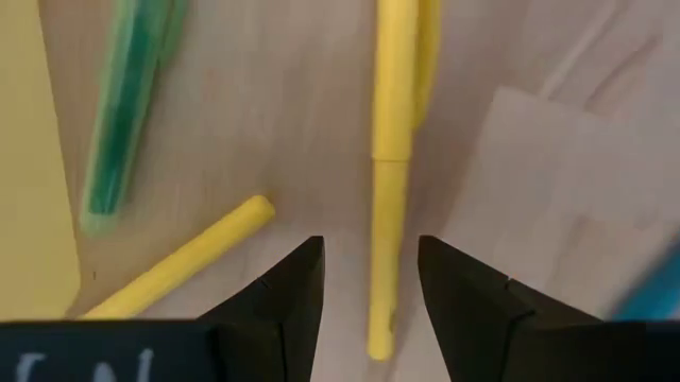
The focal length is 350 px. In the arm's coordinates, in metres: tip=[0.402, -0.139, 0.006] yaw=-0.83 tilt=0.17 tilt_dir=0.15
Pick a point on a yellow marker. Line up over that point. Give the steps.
Yellow marker: pixel (387, 181)
Where the gripper would land: (370, 245)
Gap right in the picture ~ 0.004 m
Gap up in the picture ~ 0.022 m
Picture right, in the arm's axes = (cos(yaw), sin(yaw)) = (cos(-0.83), sin(-0.83)) = (0.675, -0.738)
Picture up, in the arm's axes = (-sin(yaw), cos(yaw)) = (0.738, 0.675)
Move = gap right * picture right + gap up * picture up = 0.004 * (0.675, -0.738) + 0.022 * (0.738, 0.675) = (0.019, 0.012) m
Goal = tip + move = (0.402, -0.139) + (0.019, 0.012) = (0.421, -0.127) m
Length of the move = sqrt(0.019**2 + 0.012**2) = 0.022 m
Already lined up (within 0.02 m)? 0.022 >= 0.02, so no
